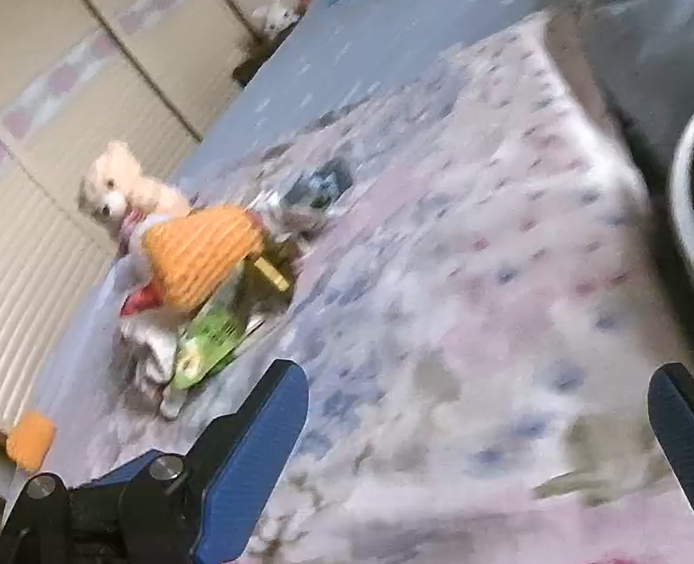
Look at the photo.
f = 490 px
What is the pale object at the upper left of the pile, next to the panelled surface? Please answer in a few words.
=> A teddy bear soft toy
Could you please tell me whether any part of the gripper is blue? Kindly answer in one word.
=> Yes
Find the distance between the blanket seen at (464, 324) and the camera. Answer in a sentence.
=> The blanket seen at (464, 324) sits about 21.8cm away.
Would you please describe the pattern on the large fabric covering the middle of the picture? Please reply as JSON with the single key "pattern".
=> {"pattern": "floral"}
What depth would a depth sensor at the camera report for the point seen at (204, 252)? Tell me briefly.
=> Depth: 31.1cm.
